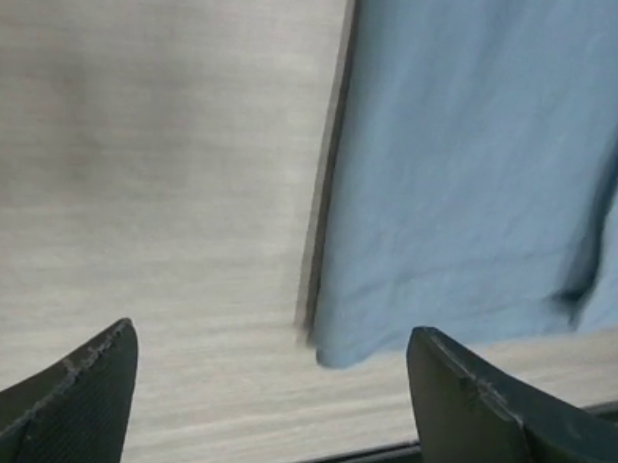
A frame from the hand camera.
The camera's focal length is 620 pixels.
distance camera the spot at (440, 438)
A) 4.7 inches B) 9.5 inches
A) 4.7 inches
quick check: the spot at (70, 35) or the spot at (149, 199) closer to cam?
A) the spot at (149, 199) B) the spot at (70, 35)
B) the spot at (70, 35)
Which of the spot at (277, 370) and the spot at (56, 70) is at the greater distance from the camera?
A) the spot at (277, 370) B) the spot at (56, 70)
A) the spot at (277, 370)
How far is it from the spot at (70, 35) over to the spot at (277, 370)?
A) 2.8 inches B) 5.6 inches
B) 5.6 inches
